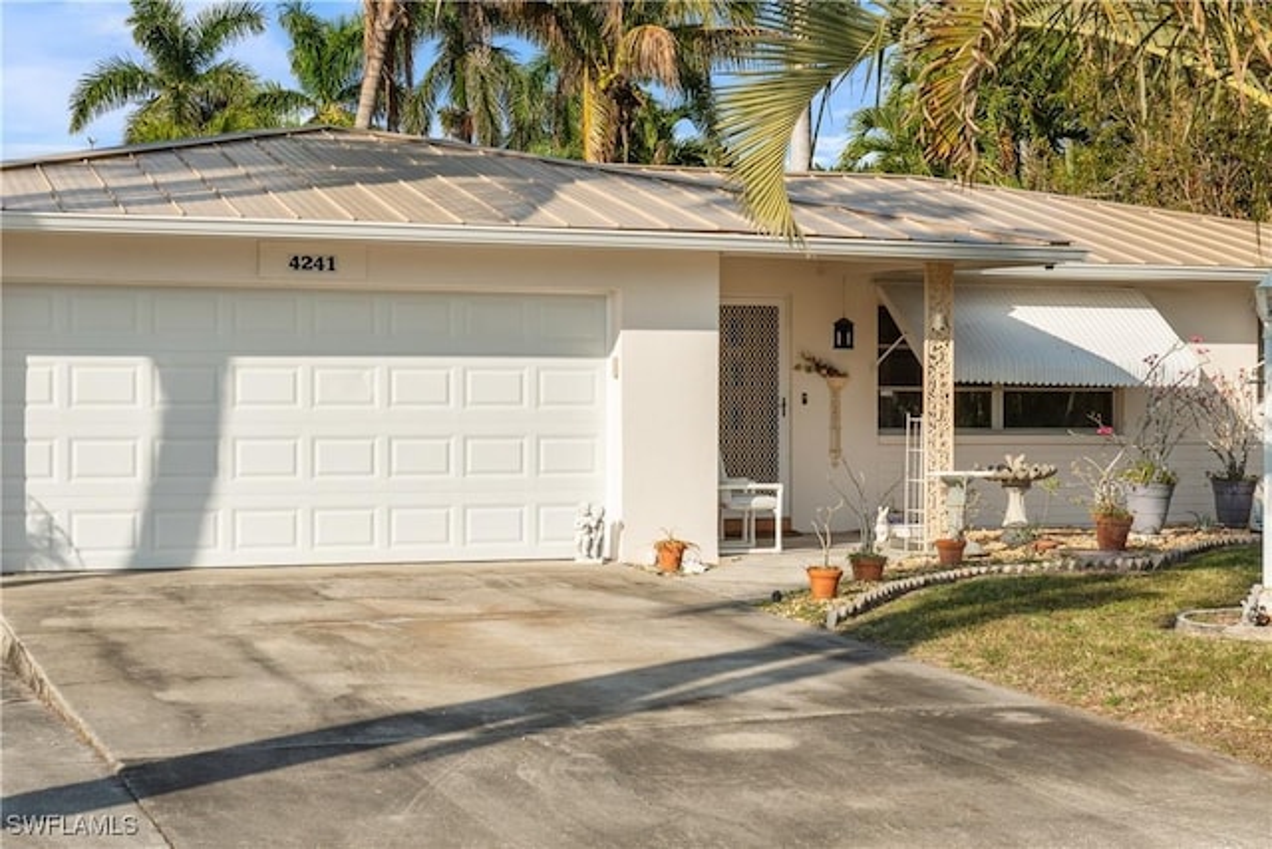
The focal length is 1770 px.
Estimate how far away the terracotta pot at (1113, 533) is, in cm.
1450.0
